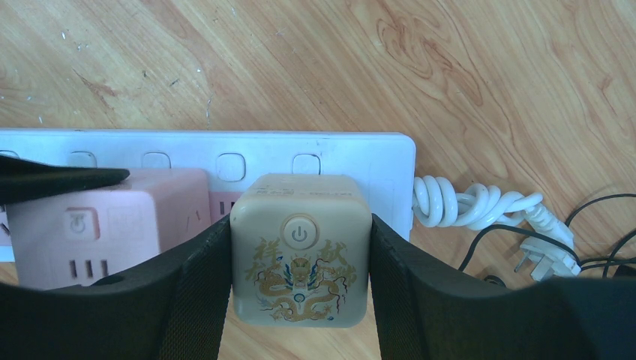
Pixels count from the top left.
side-to-side offset of the pink cube plug at <105, 232> from fingertips
Reply in plain English. Lining my fingers up with the pink cube plug at <105, 232> takes a sideways move of 7.4 centimetres left.
Approach-axis distance from fingertips to the white power strip at <337, 157>, please. Reply in plain English. The forward distance from the fingertips along the gripper's axis to the white power strip at <337, 157> is 4.0 centimetres.
what depth is the beige cube plug at <300, 251> at
Reply in plain English. Along the camera's viewing axis, the beige cube plug at <300, 251> is 12.2 centimetres out.
teleop check: sideways distance from claw to the white power strip at <337, 157>? Reply in plain English. The off-center distance of the white power strip at <337, 157> from the gripper centerline is 1.8 centimetres right.
